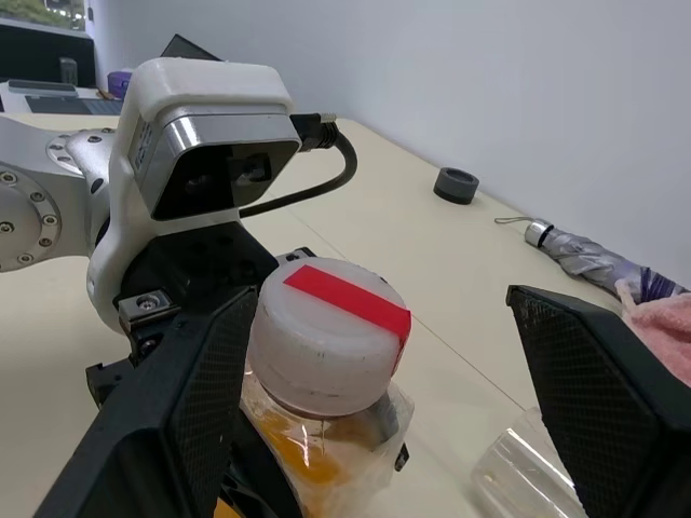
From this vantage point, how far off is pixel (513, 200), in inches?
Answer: Roughly 28 in
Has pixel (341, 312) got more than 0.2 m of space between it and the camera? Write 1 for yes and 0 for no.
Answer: 0
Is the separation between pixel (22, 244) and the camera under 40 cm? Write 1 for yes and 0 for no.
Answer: 1
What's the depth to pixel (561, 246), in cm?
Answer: Roughly 56 cm
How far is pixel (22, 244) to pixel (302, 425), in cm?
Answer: Roughly 16 cm
